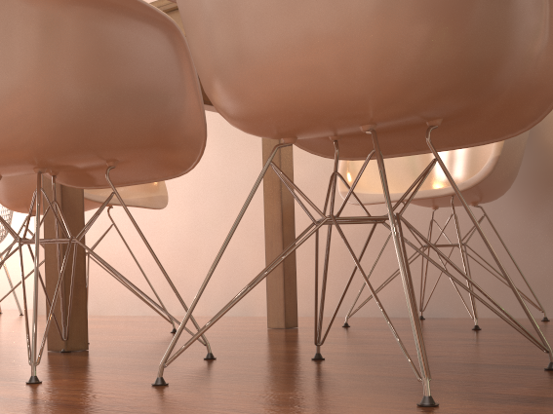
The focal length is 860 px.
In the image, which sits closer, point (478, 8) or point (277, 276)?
point (478, 8)

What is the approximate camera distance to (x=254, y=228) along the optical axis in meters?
3.97

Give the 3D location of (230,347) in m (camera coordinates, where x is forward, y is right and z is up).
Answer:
(2.17, -0.12, -0.36)

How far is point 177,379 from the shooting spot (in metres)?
1.48

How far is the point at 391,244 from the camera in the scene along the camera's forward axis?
11.6 feet

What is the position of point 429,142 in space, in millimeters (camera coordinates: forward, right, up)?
(1509, 260, 108)

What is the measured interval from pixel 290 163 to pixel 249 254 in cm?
108

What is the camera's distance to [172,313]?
425 cm

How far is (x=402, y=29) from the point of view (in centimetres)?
125

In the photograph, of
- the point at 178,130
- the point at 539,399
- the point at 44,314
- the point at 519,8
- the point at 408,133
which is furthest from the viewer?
the point at 44,314

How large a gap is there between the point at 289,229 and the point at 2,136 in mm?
1466

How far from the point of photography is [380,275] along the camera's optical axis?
357 centimetres

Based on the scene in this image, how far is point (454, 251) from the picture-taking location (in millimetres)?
3386

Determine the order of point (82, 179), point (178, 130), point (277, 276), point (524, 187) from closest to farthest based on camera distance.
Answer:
point (178, 130) → point (82, 179) → point (277, 276) → point (524, 187)

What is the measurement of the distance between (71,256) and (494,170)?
140 cm

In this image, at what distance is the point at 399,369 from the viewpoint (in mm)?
1568

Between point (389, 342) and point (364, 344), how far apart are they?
83 millimetres

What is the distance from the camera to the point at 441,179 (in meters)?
3.26

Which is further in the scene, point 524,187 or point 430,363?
point 524,187

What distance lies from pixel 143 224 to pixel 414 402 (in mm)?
3358

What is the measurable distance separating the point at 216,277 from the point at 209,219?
0.92 feet

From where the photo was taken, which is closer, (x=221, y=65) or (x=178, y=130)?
(x=221, y=65)

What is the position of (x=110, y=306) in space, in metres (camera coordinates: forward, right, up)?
(4.52, -0.88, -0.53)
